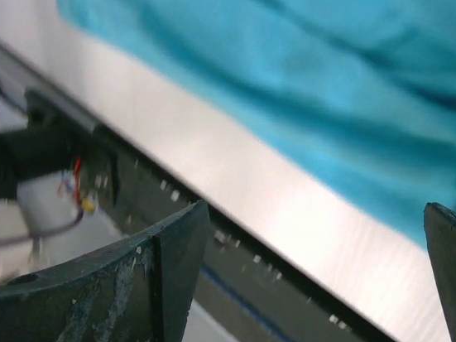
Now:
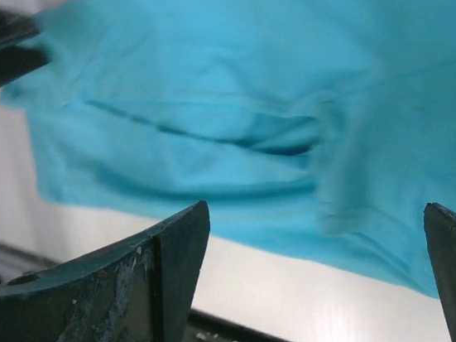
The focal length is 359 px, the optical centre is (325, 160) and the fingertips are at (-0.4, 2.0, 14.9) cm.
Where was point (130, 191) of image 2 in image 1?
[186, 60]
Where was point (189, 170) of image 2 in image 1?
[276, 63]
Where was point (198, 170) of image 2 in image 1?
[290, 68]
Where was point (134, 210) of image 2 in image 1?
[183, 82]
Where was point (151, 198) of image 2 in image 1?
[213, 80]
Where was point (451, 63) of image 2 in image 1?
out of view
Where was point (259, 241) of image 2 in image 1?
[339, 185]
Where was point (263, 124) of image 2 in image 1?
[413, 45]
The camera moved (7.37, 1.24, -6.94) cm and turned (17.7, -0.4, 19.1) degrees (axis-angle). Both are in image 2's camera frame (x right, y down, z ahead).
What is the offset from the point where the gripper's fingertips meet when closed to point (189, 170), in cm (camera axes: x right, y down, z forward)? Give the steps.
Match in image 1: (276, 63)
Lens distortion: small
With the camera's turn undone = (276, 63) rotated by (-17.7, 0.4, -19.1) degrees = (270, 194)
Parallax in x = 270 - 189 = 81 px
Pixels from centre = 270 - 325 = -55 px
Depth = (focal length * move right - pixels from centre * move ahead) / parallax = (359 * 7.37 - (-55) * (-6.94)) / 81 = (2645.83 - 381.7) / 81 = 2264.13 / 81 = 28.0 cm
Right of the camera = (x - centre x) * depth / focal length = (189 - 325) * 28.0 / 359 = -10.6 cm
Down from the camera = (y - centre y) * depth / focal length = (170 - 160) * 28.0 / 359 = 0.8 cm
From the fingertips = (right, down, depth) - fingertips = (-10.6, 0.8, 28.0) - (-0.4, 2.0, 14.9) = (-10.2, -1.2, 13.1) cm
Between the fingers? no
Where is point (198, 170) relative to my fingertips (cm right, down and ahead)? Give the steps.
Match in image 1: (290, 68)
Lens distortion: small
With the camera's turn undone = (290, 68) rotated by (-17.7, 0.4, -19.1) degrees = (284, 194)
Parallax in x = 284 - 198 = 86 px
Pixels from centre = 284 - 325 = -41 px
Depth = (focal length * move right - pixels from centre * move ahead) / parallax = (359 * 7.37 - (-41) * (-6.94)) / 86 = (2645.83 - 284.54) / 86 = 2361.29 / 86 = 27.5 cm
Right of the camera = (x - centre x) * depth / focal length = (198 - 325) * 27.5 / 359 = -9.7 cm
Down from the camera = (y - centre y) * depth / focal length = (170 - 160) * 27.5 / 359 = 0.8 cm
From the fingertips = (right, down, depth) - fingertips = (-9.7, 0.8, 27.5) - (-0.4, 2.0, 14.9) = (-9.3, -1.2, 12.6) cm
Between the fingers? no
